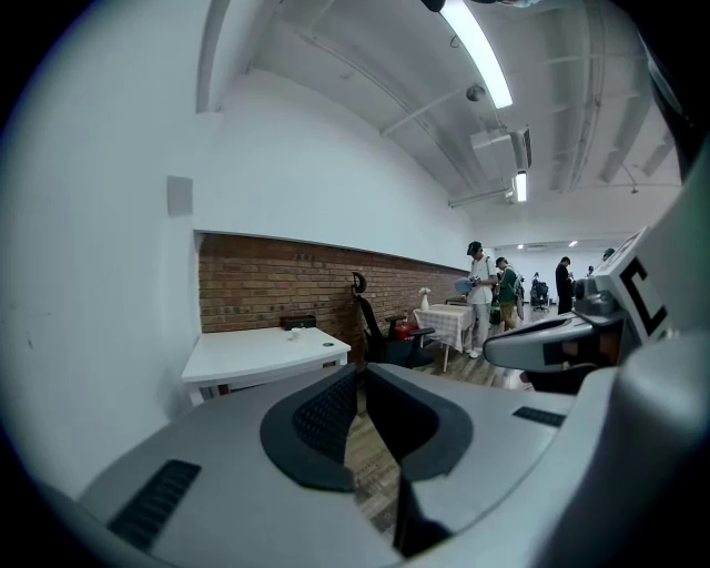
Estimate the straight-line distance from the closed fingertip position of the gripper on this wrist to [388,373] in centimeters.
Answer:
2.1

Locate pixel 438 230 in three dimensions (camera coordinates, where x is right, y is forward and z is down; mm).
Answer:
(1410, 2683, -908)

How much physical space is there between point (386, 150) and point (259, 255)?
201.0 centimetres

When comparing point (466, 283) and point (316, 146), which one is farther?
point (466, 283)

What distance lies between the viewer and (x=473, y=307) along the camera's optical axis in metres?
2.15

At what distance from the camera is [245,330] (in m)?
1.05

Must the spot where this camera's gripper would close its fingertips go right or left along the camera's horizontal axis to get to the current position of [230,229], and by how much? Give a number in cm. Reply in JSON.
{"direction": "left", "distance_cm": 80.3}

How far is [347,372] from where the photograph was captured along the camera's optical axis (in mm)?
96

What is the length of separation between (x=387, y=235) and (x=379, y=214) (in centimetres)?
24.6

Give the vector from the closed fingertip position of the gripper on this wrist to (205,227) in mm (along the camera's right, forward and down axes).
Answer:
(-918, 667, -380)

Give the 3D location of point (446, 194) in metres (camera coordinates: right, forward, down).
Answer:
(1.868, 3.053, -1.846)

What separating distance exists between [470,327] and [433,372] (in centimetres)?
99.7

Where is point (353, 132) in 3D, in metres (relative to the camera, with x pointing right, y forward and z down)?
(-0.047, 1.480, -1.648)

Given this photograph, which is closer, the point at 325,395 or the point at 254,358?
the point at 325,395

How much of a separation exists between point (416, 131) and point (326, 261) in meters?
2.14

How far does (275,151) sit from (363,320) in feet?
5.68

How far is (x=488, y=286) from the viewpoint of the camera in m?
2.04

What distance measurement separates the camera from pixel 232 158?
2.683ft

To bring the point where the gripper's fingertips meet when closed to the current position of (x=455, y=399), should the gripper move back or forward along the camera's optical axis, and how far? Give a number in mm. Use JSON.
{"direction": "back", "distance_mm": 60}

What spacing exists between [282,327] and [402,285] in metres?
1.58

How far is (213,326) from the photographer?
913 millimetres

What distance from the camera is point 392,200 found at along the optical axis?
1.87 metres

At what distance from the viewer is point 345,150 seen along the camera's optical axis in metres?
1.42

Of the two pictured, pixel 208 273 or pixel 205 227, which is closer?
pixel 205 227

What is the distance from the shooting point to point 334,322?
1.53 m

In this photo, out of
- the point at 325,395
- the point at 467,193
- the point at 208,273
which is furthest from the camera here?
the point at 467,193

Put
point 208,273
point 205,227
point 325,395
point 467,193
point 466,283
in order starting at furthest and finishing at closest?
1. point 467,193
2. point 466,283
3. point 208,273
4. point 205,227
5. point 325,395
